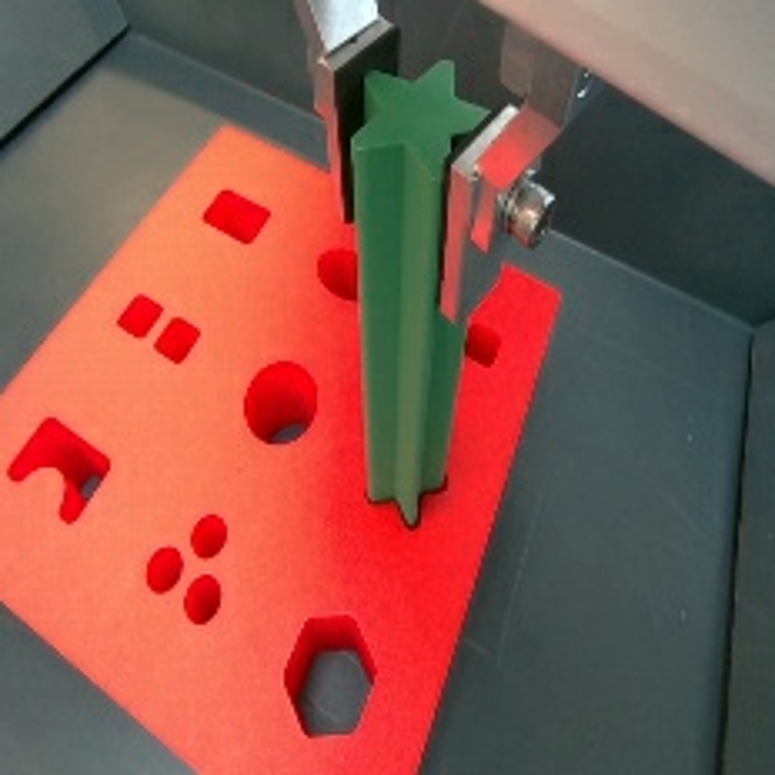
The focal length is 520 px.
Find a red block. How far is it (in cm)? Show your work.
Pixel: (168, 492)
Edges: (35, 355), (472, 579)
Size in pixels = √((472 - 35)² + (579 - 355)²) = 491 px
True size ≈ 22.8 cm
Distance = focal length · true size / size in pixels = 520 · 22.8 / 491 = 24.1 cm
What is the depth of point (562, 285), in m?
0.359
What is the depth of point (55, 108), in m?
0.421
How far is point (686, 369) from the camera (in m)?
0.332
